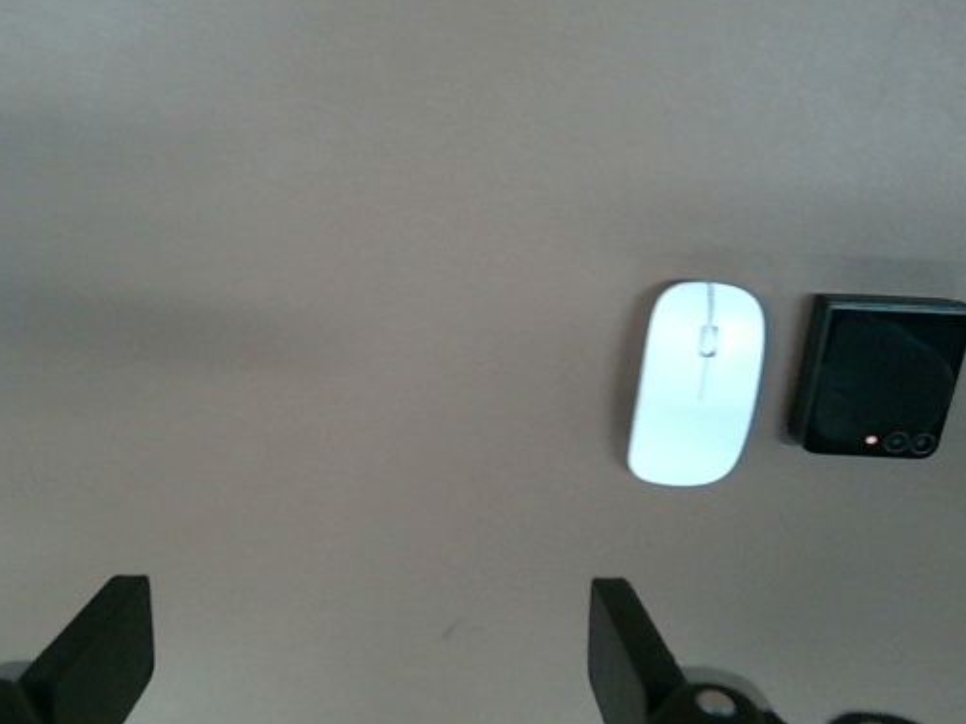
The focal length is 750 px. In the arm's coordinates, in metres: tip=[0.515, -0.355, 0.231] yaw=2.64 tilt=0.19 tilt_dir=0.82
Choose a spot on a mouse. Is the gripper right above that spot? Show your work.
Mouse: pixel (703, 358)
Going straight down, the gripper lands at: (417, 333)
Error right in the image ≈ 0.142 m
Error up in the image ≈ -0.007 m
Image right, in the arm's axes = (cos(yaw), sin(yaw)) = (cos(2.64), sin(2.64)) = (-0.877, 0.481)
Image up, in the arm's axes = (-sin(yaw), cos(yaw)) = (-0.481, -0.877)
Move = error right × image right + error up × image up = 0.142 × (-0.877, 0.481) + (-0.007) × (-0.481, -0.877) = (-0.121, 0.074) m
Target = tip + move = (0.515, -0.355) + (-0.121, 0.074) = (0.394, -0.281) m
Distance to move = √((-0.121)² + 0.074²) = 0.142 m
Lined up (within 0.02 m)? 0.142 ≥ 0.02, so no
